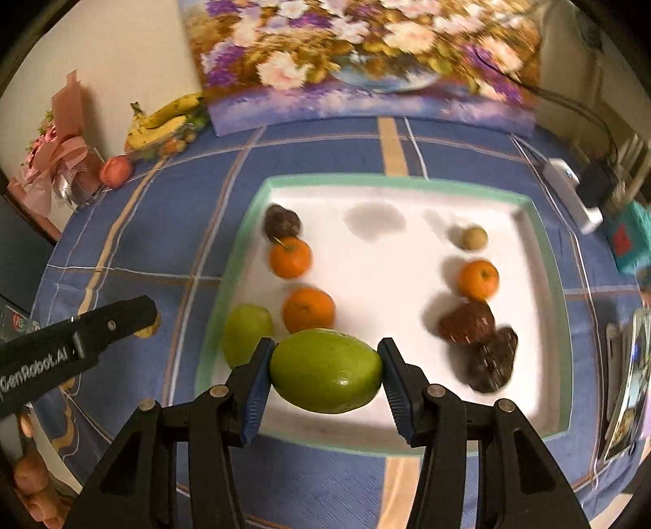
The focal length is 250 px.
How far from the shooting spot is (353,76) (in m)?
0.28

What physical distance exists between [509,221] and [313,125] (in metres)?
0.31

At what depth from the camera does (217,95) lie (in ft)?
1.04

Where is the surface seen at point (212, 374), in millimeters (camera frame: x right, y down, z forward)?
(-87, 75, 172)

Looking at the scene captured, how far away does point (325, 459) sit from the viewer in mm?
147

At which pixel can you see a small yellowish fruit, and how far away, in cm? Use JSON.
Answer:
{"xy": [474, 238], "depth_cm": 18.8}

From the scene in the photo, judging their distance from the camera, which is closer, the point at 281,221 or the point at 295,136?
the point at 281,221

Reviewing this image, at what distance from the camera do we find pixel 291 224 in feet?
0.69

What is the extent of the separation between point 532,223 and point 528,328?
0.11 metres

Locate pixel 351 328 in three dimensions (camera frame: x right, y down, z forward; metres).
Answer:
(0.021, 0.038, 0.189)

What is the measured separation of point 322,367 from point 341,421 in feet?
0.31

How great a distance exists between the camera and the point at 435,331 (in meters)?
0.18

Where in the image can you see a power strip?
[570,191]

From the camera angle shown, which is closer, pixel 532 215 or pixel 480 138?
pixel 532 215

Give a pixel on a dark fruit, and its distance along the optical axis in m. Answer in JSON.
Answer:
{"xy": [282, 222], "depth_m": 0.210}

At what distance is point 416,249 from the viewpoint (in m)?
0.21

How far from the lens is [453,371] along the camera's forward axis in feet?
0.53

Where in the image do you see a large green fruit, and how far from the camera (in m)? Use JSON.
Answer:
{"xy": [326, 372], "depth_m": 0.094}

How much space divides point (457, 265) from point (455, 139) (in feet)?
0.73

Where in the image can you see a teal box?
[629,240]

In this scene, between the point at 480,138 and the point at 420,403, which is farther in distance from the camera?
the point at 480,138

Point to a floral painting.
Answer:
(358, 61)

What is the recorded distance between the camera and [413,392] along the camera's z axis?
0.08 metres
